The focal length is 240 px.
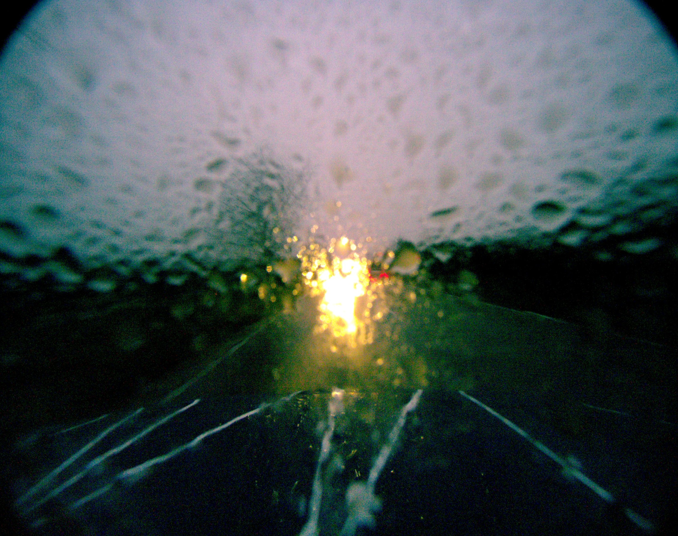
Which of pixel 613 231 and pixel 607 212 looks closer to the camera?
pixel 613 231

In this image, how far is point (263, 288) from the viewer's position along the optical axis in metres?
19.7

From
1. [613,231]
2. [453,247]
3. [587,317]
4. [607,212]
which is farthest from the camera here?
[453,247]

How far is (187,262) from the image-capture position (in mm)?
13230

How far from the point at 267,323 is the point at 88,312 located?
15.4 meters

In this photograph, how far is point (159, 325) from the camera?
880cm

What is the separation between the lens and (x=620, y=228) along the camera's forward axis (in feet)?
29.0

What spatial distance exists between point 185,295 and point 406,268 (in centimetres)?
3230

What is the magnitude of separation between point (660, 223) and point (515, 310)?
5579mm

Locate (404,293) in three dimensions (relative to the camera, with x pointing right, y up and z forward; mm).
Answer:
(3971, -1396, 14781)

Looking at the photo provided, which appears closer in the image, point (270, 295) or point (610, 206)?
point (610, 206)

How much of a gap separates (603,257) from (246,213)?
16.5m

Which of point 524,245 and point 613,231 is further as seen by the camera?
point 524,245

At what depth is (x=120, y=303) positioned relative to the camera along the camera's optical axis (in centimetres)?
1931

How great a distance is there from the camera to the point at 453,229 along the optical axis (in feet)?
7.80

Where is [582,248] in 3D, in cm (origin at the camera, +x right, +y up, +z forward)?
(1022, 92, 1004)

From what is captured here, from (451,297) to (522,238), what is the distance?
23.5 feet

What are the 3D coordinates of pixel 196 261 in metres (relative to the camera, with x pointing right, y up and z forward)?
(-7.69, 0.50, 12.74)

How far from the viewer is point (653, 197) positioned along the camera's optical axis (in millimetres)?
8672

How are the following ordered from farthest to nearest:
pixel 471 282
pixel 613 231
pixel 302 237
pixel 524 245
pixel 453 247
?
pixel 302 237, pixel 453 247, pixel 471 282, pixel 524 245, pixel 613 231

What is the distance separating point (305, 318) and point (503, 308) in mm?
7244

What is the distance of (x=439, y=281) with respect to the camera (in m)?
21.6

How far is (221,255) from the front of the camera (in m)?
14.5
